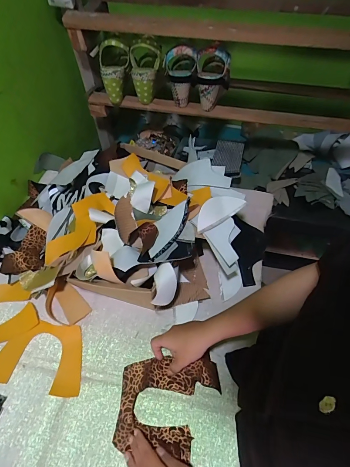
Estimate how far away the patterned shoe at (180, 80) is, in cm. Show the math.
Edge pixels: (188, 46), (175, 106)
Real size across the view ≈ 15.6 cm
Apparent size = √((188 - 175)² + (106 - 46)²) = 61 px
Focal length ≈ 290 px
Distance = focal length × real size / apparent size = 290 × 15.6 / 61 = 74.2 cm
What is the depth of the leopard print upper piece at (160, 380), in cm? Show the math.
Edge pixels: (192, 363), (191, 466)
Real size across the view ≈ 17.5 cm
Apparent size = √((192 - 191)² + (466 - 363)²) = 103 px
Distance = focal length × real size / apparent size = 290 × 17.5 / 103 = 49.3 cm
